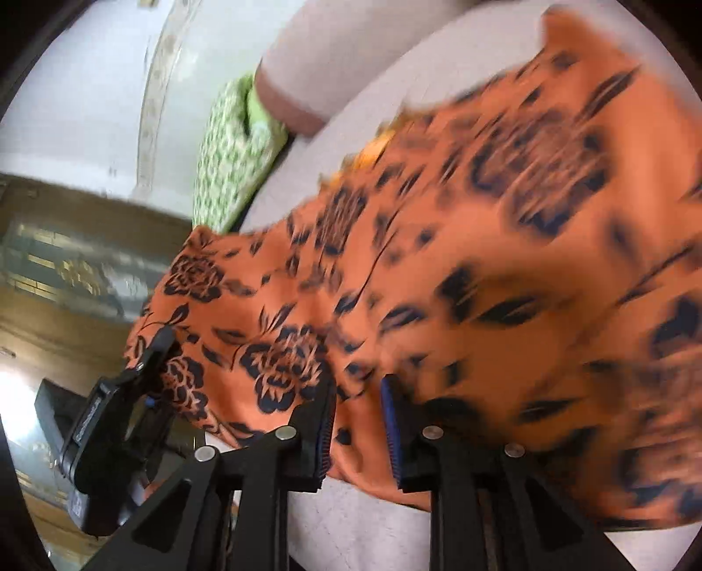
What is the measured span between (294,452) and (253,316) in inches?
6.34

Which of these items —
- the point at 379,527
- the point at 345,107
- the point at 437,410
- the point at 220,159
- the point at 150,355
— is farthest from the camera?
the point at 220,159

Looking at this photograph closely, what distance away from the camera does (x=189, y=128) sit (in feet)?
2.224

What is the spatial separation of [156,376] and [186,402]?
3.3 cm

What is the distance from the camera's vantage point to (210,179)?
1.785 ft

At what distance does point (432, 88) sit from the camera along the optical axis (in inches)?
7.70

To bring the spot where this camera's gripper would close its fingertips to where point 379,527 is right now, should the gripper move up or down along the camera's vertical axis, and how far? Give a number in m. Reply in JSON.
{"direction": "down", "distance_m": 0.100}

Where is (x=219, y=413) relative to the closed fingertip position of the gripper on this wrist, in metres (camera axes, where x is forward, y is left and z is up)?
(0.037, 0.100, -0.041)

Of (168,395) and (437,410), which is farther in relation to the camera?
(168,395)

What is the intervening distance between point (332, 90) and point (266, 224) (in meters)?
0.294

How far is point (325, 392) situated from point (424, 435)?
0.045 meters

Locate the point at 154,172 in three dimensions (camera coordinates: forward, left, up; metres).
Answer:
(0.846, 0.906, 0.606)

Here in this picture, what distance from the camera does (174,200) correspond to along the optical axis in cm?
100.6

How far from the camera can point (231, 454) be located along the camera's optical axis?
6.9 centimetres

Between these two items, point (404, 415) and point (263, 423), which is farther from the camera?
point (263, 423)

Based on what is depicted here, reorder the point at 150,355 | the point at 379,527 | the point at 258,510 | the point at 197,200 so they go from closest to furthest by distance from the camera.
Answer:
the point at 258,510 → the point at 379,527 → the point at 150,355 → the point at 197,200

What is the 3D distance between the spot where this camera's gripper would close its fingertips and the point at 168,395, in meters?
0.155

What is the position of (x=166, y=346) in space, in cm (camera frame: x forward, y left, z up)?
(17.0, 14.7, -3.0)

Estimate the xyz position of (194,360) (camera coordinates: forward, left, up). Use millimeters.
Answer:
(177, 124, -41)

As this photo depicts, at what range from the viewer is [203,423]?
0.166 meters

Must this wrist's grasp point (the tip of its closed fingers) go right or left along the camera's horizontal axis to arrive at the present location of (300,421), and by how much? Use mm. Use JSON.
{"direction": "left", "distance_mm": 21}

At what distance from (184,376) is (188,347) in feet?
0.080

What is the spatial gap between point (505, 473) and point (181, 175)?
1329mm

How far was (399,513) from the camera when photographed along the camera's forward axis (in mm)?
120

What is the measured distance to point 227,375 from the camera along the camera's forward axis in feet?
0.593

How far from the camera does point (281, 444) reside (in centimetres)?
7.2
